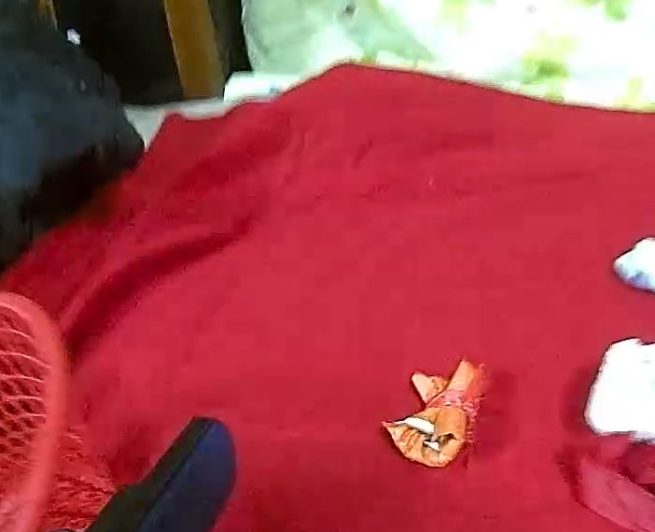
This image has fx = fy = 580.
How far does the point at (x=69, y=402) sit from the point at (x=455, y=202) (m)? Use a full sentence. The segment joining the point at (x=455, y=202) and the point at (x=69, y=402) has a length of 0.427 metres.
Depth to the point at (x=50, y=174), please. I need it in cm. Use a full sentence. In camera coordinates, the point at (x=50, y=174) has a depth of 52.9 centimetres.
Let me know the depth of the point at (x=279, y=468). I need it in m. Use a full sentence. The point at (x=279, y=468) is at a depth of 0.327 metres.
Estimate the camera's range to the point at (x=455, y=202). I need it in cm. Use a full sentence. From the viewpoint of this photo, the point at (x=455, y=202) is 55.6 centimetres away.
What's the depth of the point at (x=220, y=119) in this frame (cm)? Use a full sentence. Measured from the camera, the point at (x=220, y=119) is 73.3 centimetres away.
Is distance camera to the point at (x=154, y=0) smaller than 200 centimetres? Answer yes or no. yes
